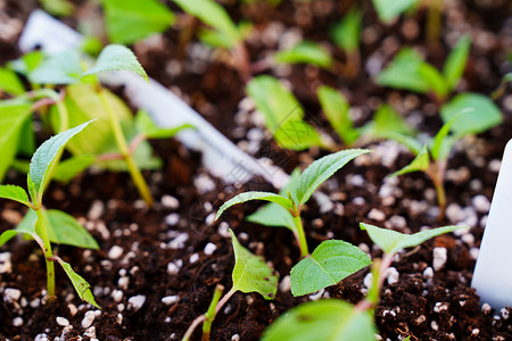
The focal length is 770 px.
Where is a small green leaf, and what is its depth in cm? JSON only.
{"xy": [402, 239], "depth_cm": 18.4}
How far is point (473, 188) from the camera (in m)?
0.253
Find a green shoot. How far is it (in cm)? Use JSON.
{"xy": [426, 73], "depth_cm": 27.1}
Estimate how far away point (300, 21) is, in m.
0.324
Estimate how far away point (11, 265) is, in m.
0.222
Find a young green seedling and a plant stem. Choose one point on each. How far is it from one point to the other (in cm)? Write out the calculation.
Young green seedling: pixel (290, 218), depth ≈ 21.0 cm
Plant stem: pixel (126, 151), depth ≈ 23.5 cm
Difference across the image ≈ 5.3 cm
Depth difference = 23.5 − 21.0 = 2.5 cm
Total distance = √(difference across the image² + depth difference²) = √(5.3² + 2.5²) = 5.9 cm
